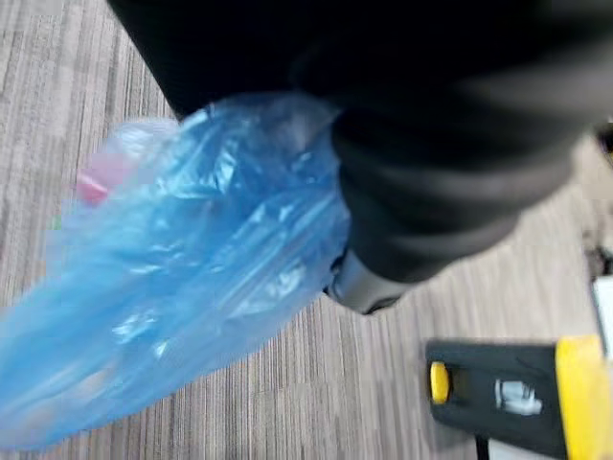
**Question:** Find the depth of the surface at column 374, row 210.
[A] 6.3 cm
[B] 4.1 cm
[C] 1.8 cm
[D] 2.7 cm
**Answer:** A

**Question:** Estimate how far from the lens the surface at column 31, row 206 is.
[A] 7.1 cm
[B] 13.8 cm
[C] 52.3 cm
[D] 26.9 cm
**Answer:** C

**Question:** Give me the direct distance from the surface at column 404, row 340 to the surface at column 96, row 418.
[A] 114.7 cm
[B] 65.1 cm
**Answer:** A

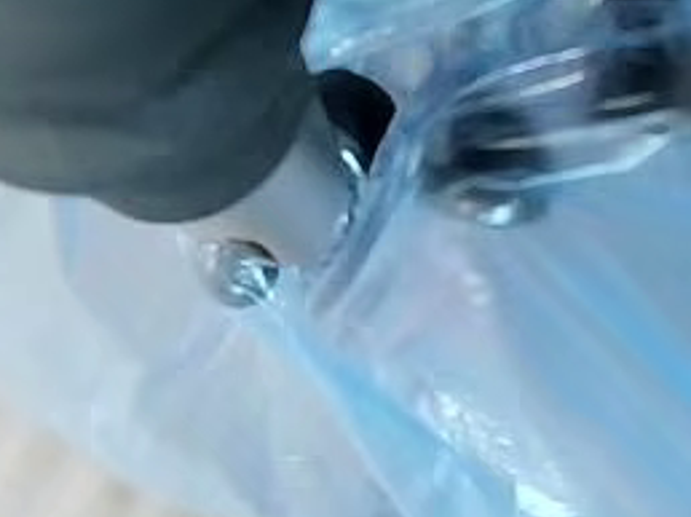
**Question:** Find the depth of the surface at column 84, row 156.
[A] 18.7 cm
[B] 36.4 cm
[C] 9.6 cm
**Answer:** C

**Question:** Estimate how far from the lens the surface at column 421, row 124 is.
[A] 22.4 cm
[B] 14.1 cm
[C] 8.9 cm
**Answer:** B

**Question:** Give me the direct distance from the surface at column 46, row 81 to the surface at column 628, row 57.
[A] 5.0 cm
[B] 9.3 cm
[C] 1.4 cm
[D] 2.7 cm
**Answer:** B

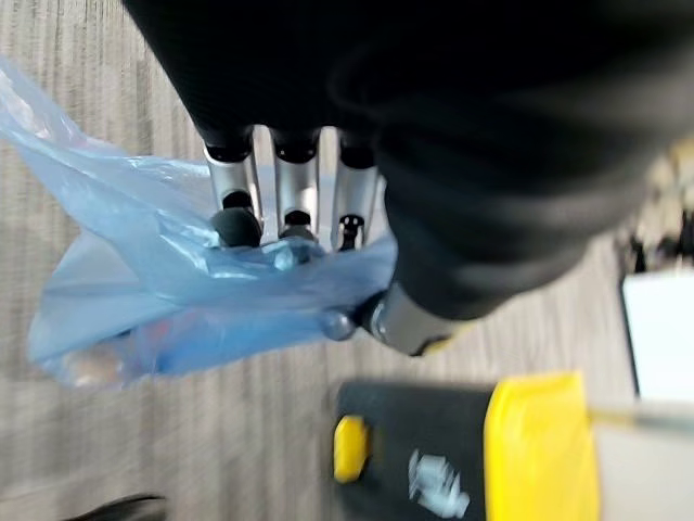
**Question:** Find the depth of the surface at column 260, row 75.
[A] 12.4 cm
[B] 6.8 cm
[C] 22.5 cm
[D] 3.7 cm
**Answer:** B

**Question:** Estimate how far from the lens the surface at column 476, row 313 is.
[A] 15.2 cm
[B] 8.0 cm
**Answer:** B

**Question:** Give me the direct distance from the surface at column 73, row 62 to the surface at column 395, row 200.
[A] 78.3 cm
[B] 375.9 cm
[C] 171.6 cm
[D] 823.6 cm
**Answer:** A

